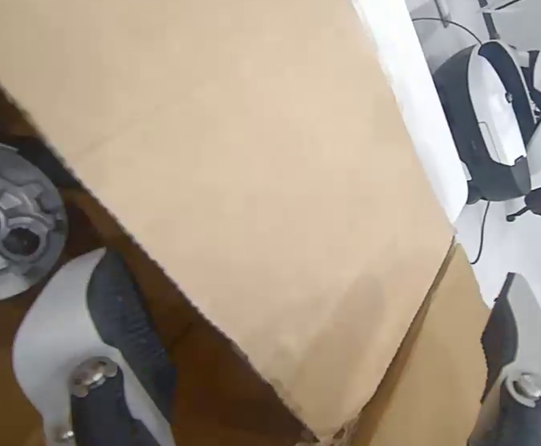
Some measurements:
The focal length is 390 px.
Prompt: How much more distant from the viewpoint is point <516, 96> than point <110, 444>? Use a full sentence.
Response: The difference in camera distance, point <516, 96> minus point <110, 444>, is 62.6 in.

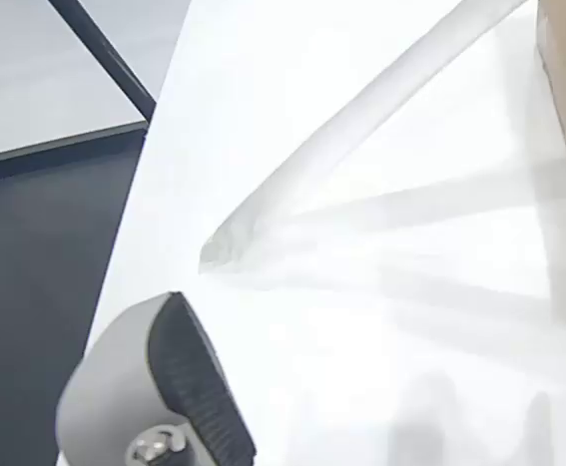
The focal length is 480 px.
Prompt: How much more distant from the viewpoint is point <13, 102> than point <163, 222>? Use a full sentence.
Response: The difference in camera distance, point <13, 102> minus point <163, 222>, is 50.4 in.

